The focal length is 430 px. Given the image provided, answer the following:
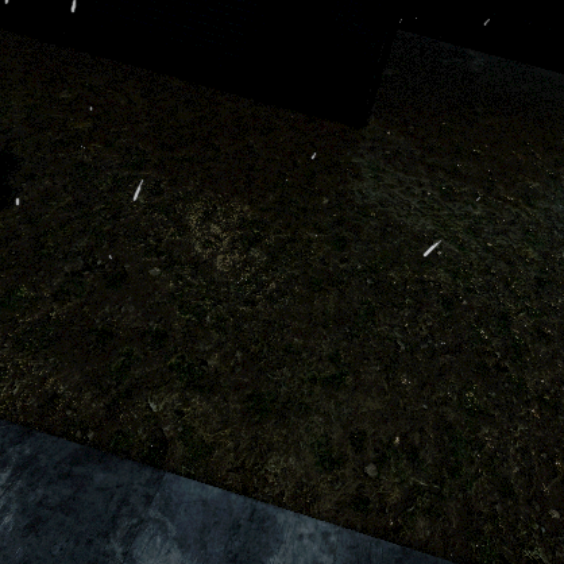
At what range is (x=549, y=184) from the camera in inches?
285

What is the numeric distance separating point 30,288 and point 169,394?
1773mm

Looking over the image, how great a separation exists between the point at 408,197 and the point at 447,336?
256cm

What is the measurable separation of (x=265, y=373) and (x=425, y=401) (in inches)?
58.8

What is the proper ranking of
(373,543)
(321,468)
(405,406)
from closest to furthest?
(373,543)
(321,468)
(405,406)

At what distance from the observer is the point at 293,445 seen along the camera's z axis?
3566 mm

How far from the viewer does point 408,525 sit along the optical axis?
326 cm

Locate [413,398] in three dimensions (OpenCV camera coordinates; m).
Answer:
(1.22, 1.06, 3.97)

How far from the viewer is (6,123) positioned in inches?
243

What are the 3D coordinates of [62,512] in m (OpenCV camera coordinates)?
(-1.36, 1.43, 2.98)

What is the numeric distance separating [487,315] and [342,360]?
194 centimetres

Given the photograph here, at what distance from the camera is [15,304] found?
13.7ft

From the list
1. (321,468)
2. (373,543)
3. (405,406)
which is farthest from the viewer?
(405,406)

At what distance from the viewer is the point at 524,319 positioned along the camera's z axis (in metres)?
4.85

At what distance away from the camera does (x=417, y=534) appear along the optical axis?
10.6 feet

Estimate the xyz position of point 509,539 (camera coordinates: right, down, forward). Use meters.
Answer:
(1.71, 1.91, 3.26)

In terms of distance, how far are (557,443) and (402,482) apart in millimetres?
1592

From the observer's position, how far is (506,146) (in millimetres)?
8090

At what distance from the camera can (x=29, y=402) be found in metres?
3.58

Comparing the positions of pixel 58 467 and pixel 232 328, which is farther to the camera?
pixel 232 328

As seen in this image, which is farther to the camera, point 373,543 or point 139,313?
point 139,313

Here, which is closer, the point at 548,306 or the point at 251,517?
the point at 251,517

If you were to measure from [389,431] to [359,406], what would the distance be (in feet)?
1.03
